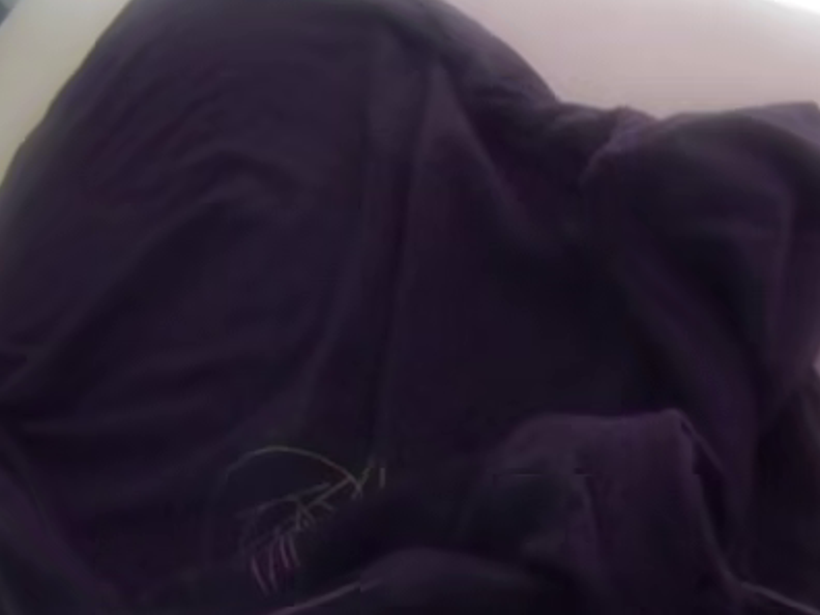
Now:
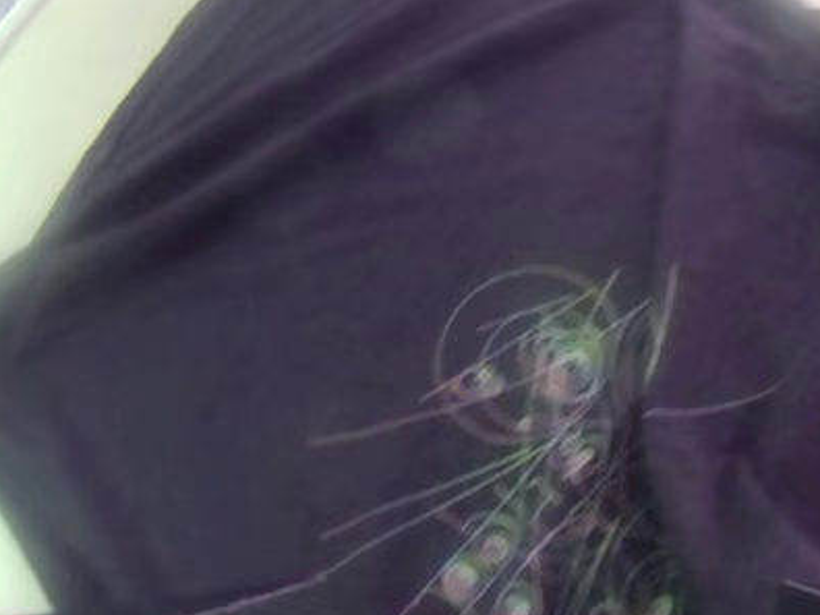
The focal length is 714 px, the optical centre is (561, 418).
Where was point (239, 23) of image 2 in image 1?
[11, 238]
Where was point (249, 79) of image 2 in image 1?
[17, 304]
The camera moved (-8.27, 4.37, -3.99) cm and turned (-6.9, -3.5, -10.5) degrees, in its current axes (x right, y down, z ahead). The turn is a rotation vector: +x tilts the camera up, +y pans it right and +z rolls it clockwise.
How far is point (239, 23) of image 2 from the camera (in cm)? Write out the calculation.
Same point in image 1: (11, 238)
Lens distortion: too large to triangulate
Estimated depth ≈ 37.0 cm
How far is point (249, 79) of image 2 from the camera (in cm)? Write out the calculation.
Same point in image 1: (17, 304)
Lens distortion: too large to triangulate
Estimated depth ≈ 35.1 cm
